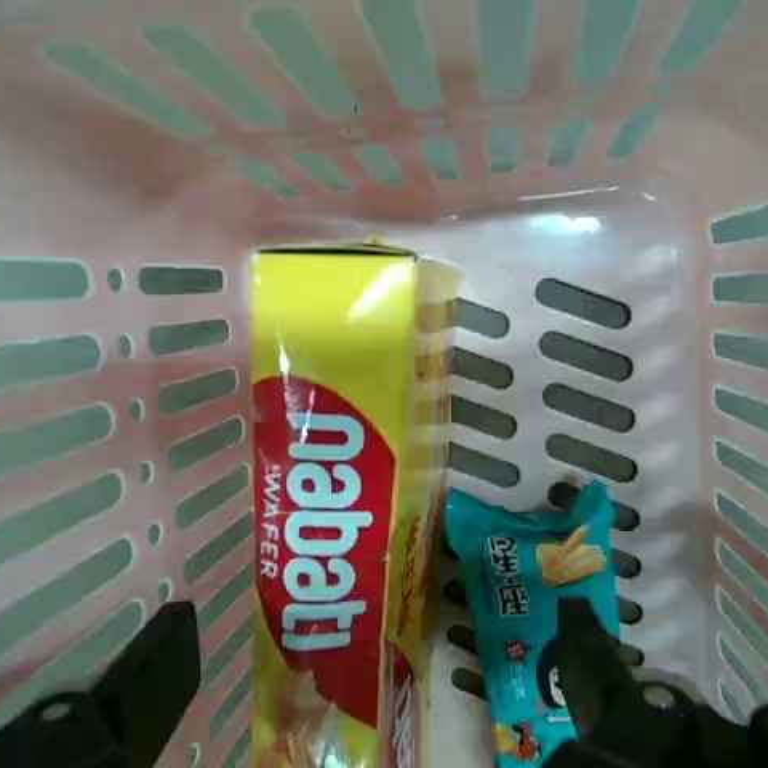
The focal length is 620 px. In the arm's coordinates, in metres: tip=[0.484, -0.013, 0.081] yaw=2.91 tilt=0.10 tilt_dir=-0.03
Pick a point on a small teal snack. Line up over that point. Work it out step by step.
Small teal snack: at (533, 559)
Spot straight below the gripper: (382, 603)
Error right in the image ≈ 0.041 m
Error up in the image ≈ -0.004 m
Image right, in the arm's axes = (cos(yaw), sin(yaw)) = (cos(2.91), sin(2.91)) = (-0.973, 0.230)
Image up, in the arm's axes = (-sin(yaw), cos(yaw)) = (-0.230, -0.973)
Move = error right × image right + error up × image up = 0.041 × (-0.973, 0.230) + (-0.004) × (-0.230, -0.973) = (-0.039, 0.013) m
New position = tip + move = (0.484, -0.013) + (-0.039, 0.013) = (0.445, 0.000) m
Length of the move = √((-0.039)² + 0.013²) = 0.041 m
Already lined up (within 0.02 m)? 0.041 ≥ 0.02, so no
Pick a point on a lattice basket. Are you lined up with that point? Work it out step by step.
Lattice basket: at (672, 191)
Spot straight below the gripper: (382, 603)
Error right in the image ≈ 0.083 m
Error up in the image ≈ 0.109 m
Image right, in the arm's axes = (cos(yaw), sin(yaw)) = (cos(2.91), sin(2.91)) = (-0.973, 0.230)
Image up, in the arm's axes = (-sin(yaw), cos(yaw)) = (-0.230, -0.973)
Move = error right × image right + error up × image up = 0.083 × (-0.973, 0.230) + 0.109 × (-0.230, -0.973) = (-0.106, -0.087) m
New position = tip + move = (0.484, -0.013) + (-0.106, -0.087) = (0.378, -0.100) m
Length of the move = √((-0.106)² + (-0.087)²) = 0.137 m
Lined up (within 0.02 m)? 0.137 ≥ 0.02, so no
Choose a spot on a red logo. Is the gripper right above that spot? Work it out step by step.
Red logo: at (324, 463)
Spot straight below the gripper: (382, 603)
Error right in the image ≈ -0.010 m
Error up in the image ≈ 0.041 m
Image right, in the arm's axes = (cos(yaw), sin(yaw)) = (cos(2.91), sin(2.91)) = (-0.973, 0.230)
Image up, in the arm's axes = (-sin(yaw), cos(yaw)) = (-0.230, -0.973)
Move = error right × image right + error up × image up = -0.010 × (-0.973, 0.230) + 0.041 × (-0.230, -0.973) = (0.000, -0.042) m
New position = tip + move = (0.484, -0.013) + (0.000, -0.042) = (0.484, -0.055) m
Length of the move = √(0.000² + (-0.042)²) = 0.042 m
Lined up (within 0.02 m)? 0.042 ≥ 0.02, so no
